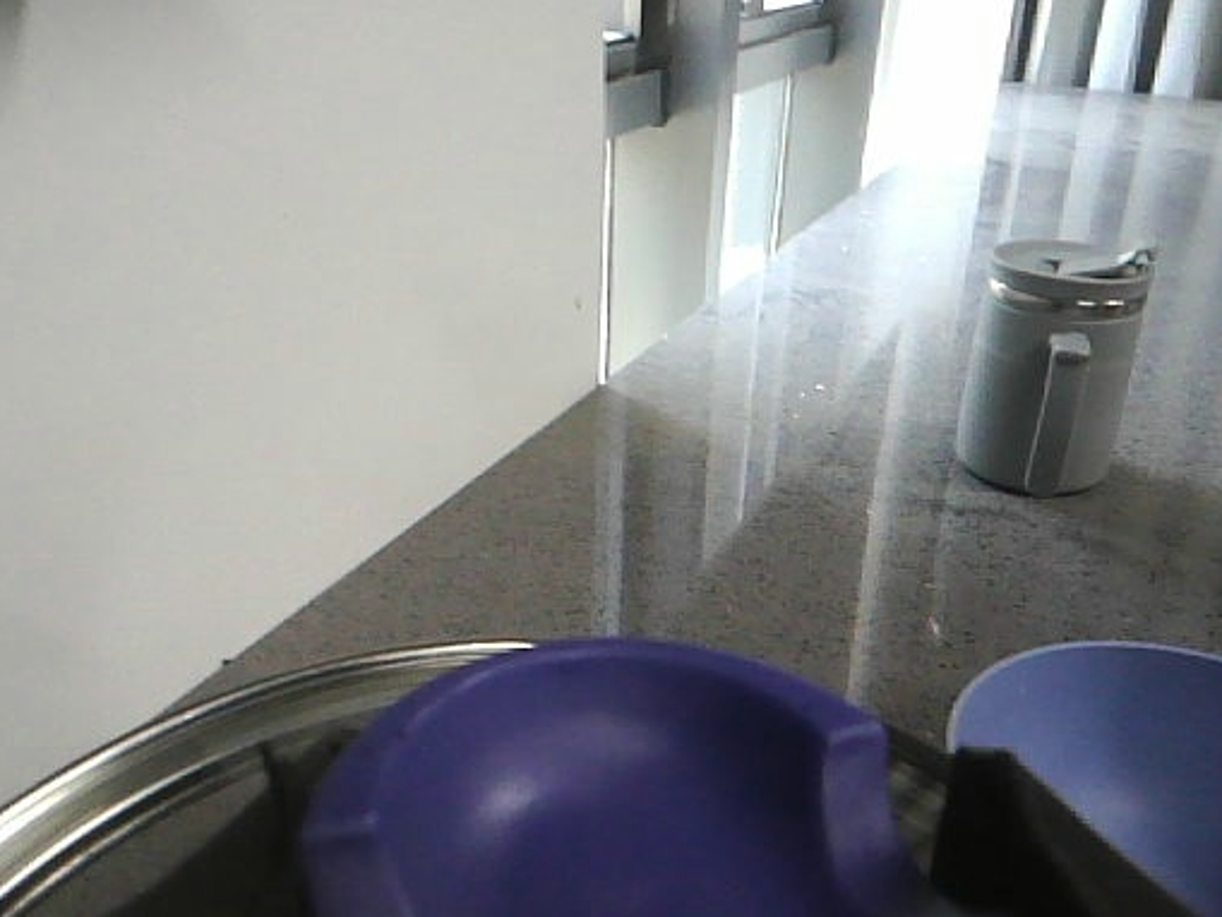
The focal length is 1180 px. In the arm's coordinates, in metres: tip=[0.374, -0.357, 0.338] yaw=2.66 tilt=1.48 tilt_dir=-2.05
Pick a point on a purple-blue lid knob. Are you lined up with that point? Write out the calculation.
Purple-blue lid knob: at (620, 898)
Where the gripper would land if lowered vertically: (664, 823)
Gap right in the image ≈ -0.004 m
Gap up in the image ≈ -0.020 m
Image right, in the arm's axes = (cos(yaw), sin(yaw)) = (cos(2.66), sin(2.66)) = (-0.886, 0.463)
Image up, in the arm's axes = (-sin(yaw), cos(yaw)) = (-0.463, -0.886)
Move = gap right × image right + gap up × image up = -0.004 × (-0.886, 0.463) + (-0.020) × (-0.463, -0.886) = (0.013, 0.016) m
New position = tip + move = (0.374, -0.357) + (0.013, 0.016) = (0.387, -0.341) m
Length of the move = √(0.013² + 0.016²) = 0.021 m
Lined up (within 0.02 m)? 0.021 ≥ 0.02, so no
